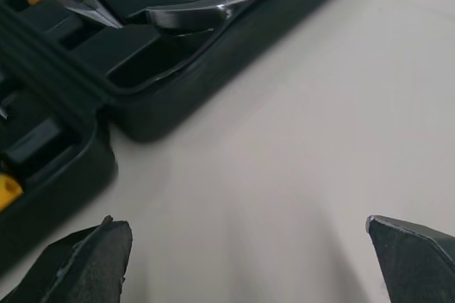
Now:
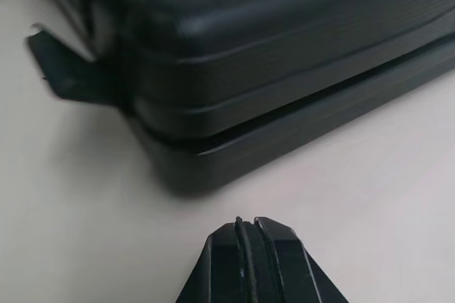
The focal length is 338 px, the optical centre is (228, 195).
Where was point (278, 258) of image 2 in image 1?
on the gripper
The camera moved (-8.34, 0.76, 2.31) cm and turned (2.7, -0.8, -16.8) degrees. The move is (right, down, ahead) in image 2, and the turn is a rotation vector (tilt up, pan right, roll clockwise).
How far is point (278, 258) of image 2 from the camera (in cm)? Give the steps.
In image 1: it moves with the camera, so can't triangulate
Depth by eye ≈ 6.7 cm
